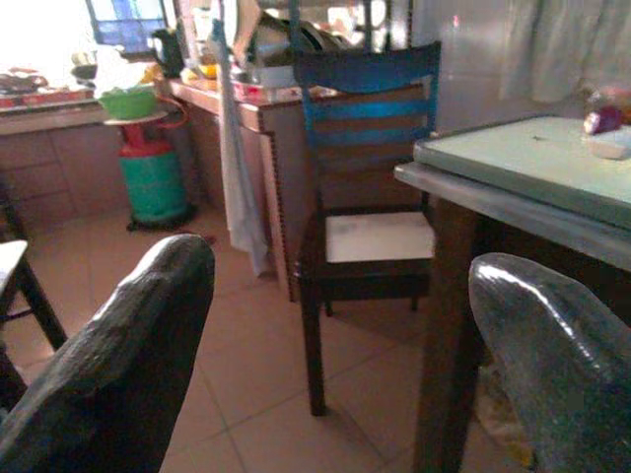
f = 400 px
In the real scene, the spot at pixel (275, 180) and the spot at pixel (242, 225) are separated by 0.25 metres, point to point.
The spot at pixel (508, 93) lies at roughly 1.01 metres from the camera.
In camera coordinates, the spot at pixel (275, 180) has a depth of 1.16 metres.
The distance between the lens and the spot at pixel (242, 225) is 1.34 metres.
